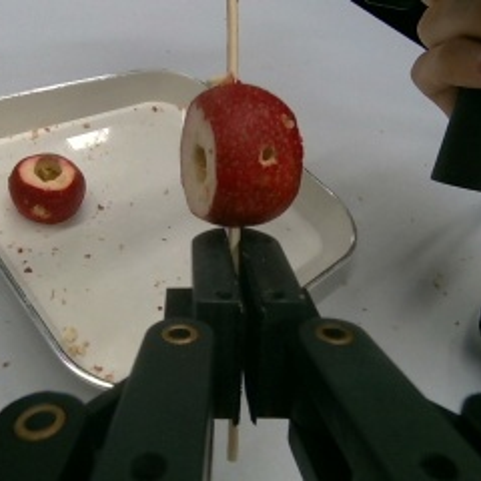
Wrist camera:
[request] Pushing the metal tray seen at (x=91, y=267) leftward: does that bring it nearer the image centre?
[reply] no
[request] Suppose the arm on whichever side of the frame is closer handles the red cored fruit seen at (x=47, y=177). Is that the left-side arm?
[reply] yes
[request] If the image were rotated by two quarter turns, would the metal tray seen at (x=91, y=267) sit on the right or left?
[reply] right
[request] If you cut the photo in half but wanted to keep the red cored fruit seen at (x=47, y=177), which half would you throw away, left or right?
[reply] right
